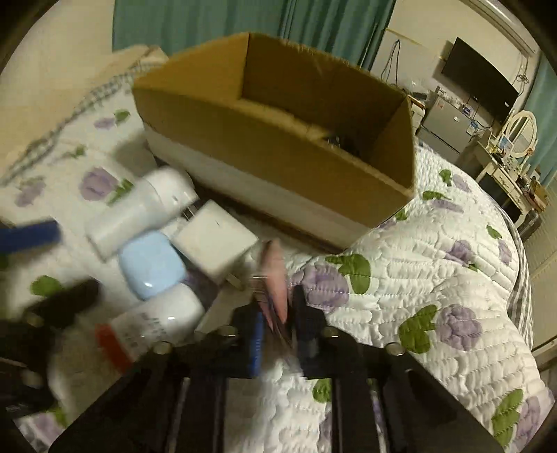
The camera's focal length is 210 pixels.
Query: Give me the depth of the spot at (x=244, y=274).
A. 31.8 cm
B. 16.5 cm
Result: B
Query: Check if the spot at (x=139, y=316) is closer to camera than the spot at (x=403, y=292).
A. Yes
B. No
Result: A
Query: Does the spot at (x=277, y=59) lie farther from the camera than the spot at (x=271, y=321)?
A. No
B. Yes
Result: B
